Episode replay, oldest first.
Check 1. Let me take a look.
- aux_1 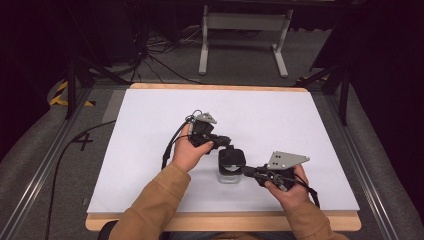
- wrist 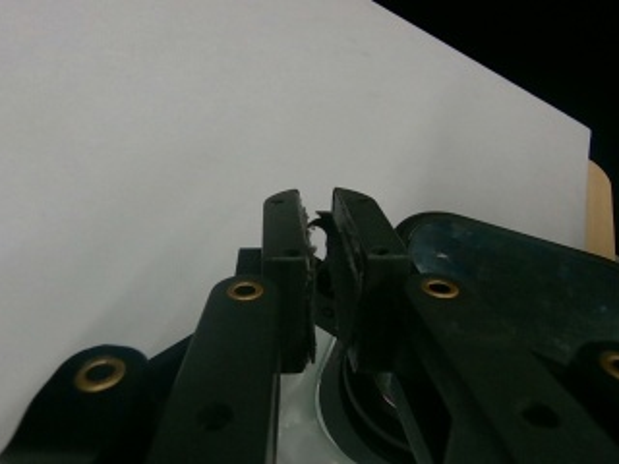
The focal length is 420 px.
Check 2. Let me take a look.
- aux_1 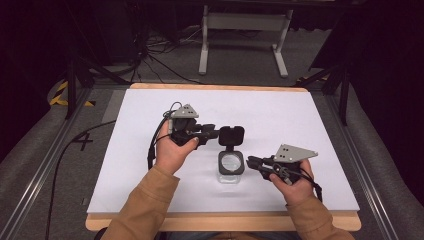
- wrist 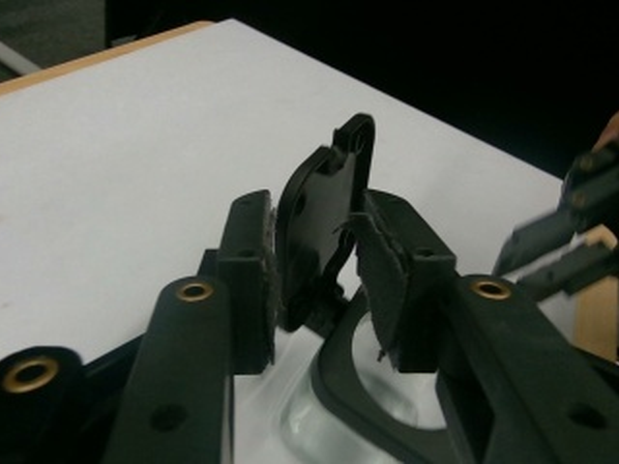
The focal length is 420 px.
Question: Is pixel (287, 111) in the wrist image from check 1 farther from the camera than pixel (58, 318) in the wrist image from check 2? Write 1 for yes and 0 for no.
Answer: 1

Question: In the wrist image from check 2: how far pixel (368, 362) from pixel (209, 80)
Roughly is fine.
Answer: 348 mm

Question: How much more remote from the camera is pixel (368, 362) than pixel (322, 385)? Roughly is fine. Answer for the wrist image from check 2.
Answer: 106 mm

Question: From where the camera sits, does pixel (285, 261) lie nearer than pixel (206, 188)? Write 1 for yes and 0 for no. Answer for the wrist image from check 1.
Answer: 1

